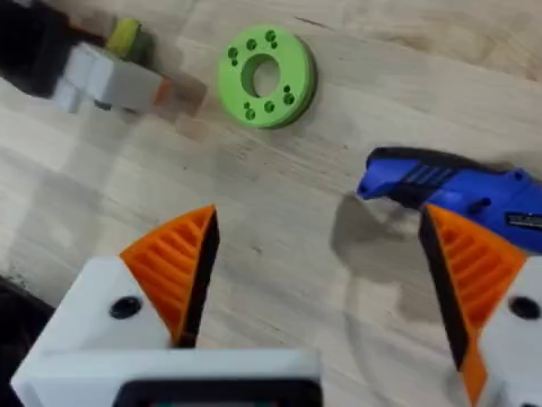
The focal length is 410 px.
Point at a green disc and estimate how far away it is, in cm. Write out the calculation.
Location: (265, 43)
Edge pixels: (267, 26), (267, 127)
Span in pixels = 127 - 26 = 101 px
Physical span: about 8.6 cm
Depth = focal length * physical span / span in pixels = 410 * 8.6 / 101 = 34.9 cm
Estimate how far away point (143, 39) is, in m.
0.414
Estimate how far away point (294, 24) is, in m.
0.370
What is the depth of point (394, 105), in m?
0.344
